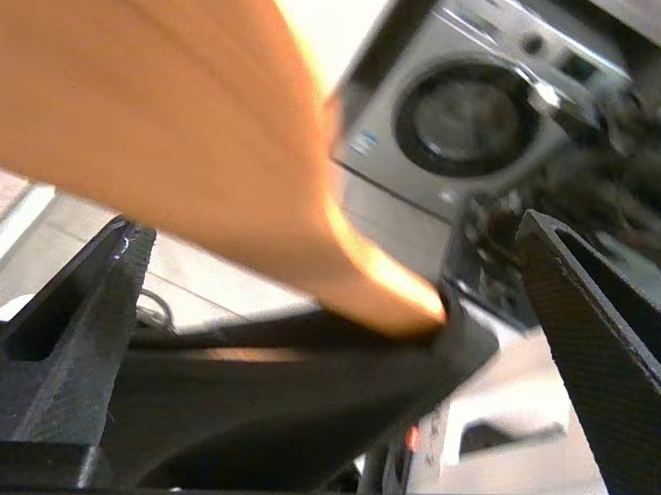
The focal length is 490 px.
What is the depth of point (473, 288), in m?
0.604
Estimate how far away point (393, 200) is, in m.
1.795
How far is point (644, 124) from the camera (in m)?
0.481
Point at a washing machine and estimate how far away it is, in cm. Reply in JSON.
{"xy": [499, 79], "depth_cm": 131.4}
